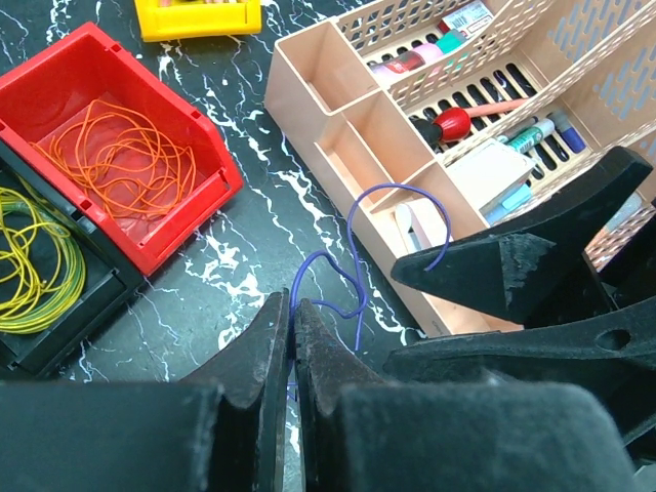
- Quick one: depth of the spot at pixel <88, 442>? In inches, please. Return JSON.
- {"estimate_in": 1.2}
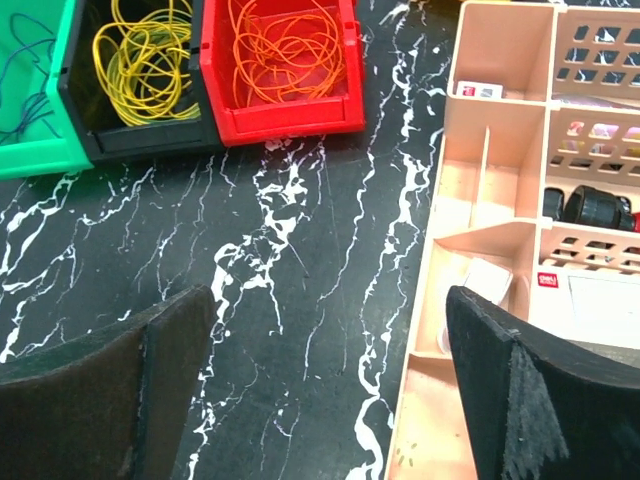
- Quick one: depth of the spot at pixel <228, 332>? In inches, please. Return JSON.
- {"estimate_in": 13.5}
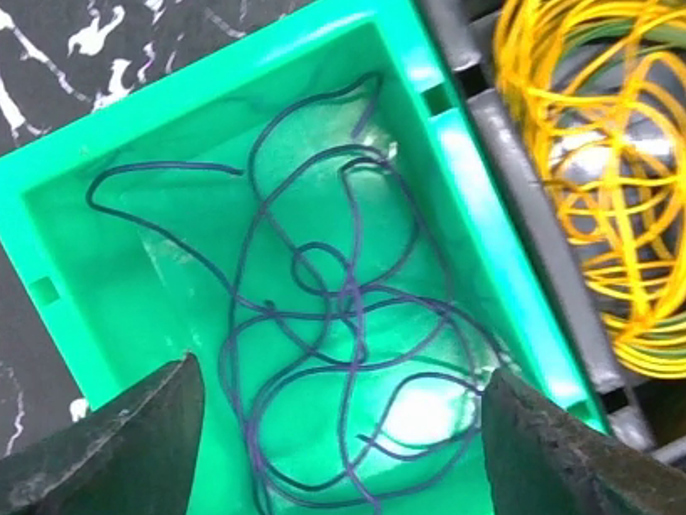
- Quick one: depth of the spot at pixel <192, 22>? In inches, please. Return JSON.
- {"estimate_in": 10.2}
